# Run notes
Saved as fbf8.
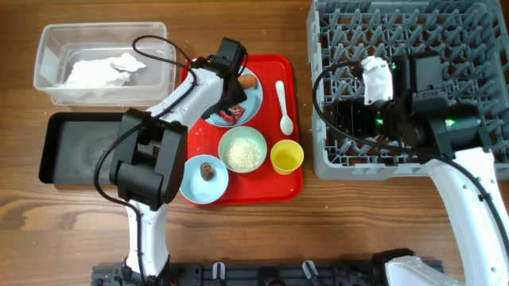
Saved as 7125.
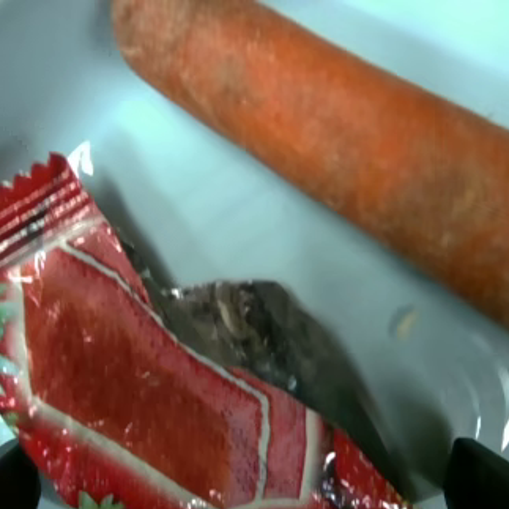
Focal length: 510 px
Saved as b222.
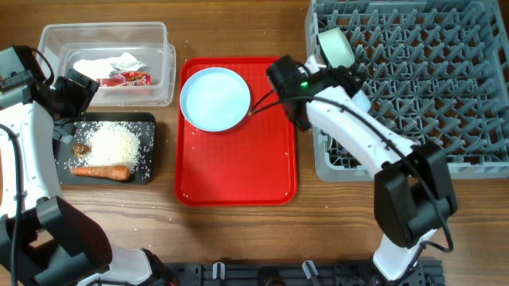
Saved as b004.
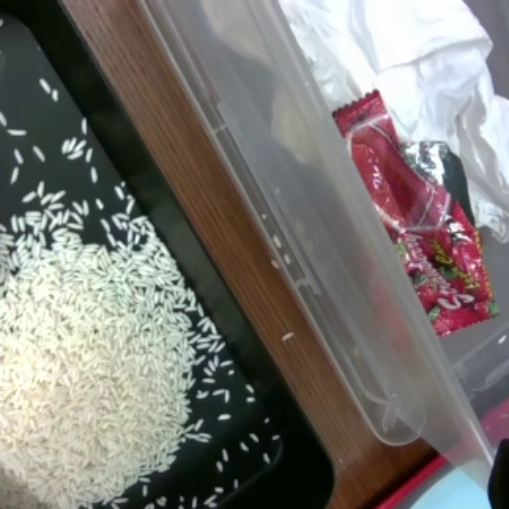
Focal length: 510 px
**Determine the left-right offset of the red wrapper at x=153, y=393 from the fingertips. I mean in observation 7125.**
Measured sideways from the fingers, the position of the red wrapper at x=153, y=393 is 0.013 m left.

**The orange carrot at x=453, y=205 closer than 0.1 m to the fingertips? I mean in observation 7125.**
Yes

